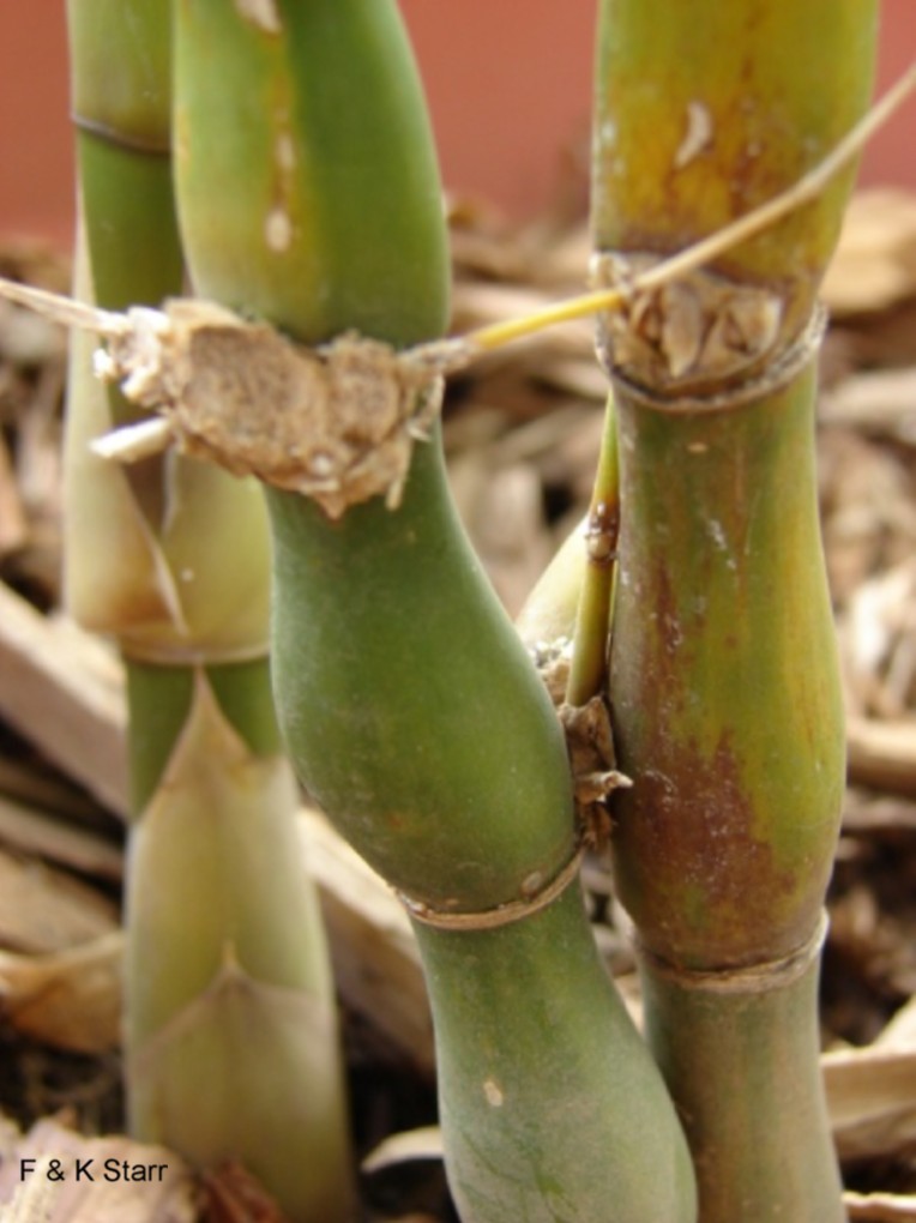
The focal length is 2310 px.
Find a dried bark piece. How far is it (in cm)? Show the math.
Position in the image: (279, 401)
Endpoints: (108, 349), (423, 437)
Apparent span = √((423 − 108)² + (437 − 349)²) = 327 px
True span ≈ 3.5 cm
Distance = focal length × true span / apparent span = 2310 × 3.5 / 327 = 24.7 cm
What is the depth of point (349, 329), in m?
0.248
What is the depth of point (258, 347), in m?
0.246
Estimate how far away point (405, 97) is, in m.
0.246
